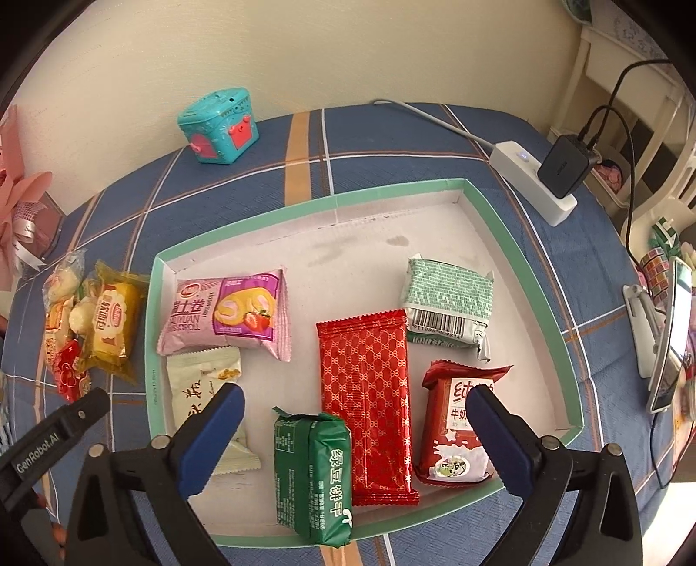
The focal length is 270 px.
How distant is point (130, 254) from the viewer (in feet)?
0.755

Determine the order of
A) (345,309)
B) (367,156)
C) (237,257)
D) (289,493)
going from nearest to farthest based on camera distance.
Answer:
(289,493) < (345,309) < (237,257) < (367,156)

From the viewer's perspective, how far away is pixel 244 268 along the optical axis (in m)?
0.212

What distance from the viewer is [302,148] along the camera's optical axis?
0.275 meters

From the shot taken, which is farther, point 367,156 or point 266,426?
point 367,156

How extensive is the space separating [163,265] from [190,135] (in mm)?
186

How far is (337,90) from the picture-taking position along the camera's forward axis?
30.9cm

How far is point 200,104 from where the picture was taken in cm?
21.6

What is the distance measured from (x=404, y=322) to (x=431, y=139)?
26.3 cm

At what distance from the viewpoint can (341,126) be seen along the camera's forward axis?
11.72 inches

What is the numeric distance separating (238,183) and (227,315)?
18.2 cm

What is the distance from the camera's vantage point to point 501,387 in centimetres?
16.6

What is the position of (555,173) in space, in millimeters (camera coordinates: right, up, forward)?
(212, 140, 193)

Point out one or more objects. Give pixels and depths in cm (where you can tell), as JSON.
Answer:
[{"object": "long red bar", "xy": [365, 405], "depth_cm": 15.0}, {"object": "black charger", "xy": [565, 167]}, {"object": "red milk pack", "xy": [453, 431], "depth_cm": 13.5}, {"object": "green biscuit pack", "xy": [311, 474], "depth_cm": 11.6}, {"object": "cream pack", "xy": [204, 383], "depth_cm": 15.7}, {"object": "pink Swiss roll pack", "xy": [226, 315], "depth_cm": 15.5}]

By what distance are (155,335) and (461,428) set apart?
22.9 centimetres

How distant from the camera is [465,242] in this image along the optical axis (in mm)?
216

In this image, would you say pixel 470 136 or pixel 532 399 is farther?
pixel 470 136

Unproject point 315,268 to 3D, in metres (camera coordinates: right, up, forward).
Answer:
(-0.030, 0.031, 0.210)
